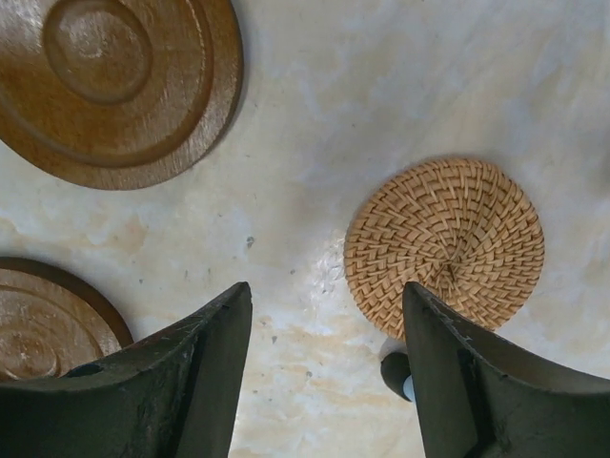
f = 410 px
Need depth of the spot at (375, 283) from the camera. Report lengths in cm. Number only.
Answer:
20.3
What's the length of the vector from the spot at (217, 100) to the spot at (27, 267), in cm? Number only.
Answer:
12.4
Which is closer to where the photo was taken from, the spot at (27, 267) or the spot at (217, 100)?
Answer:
spot at (217, 100)
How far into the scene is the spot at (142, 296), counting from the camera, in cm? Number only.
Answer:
21.5
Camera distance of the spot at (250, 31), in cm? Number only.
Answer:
17.0
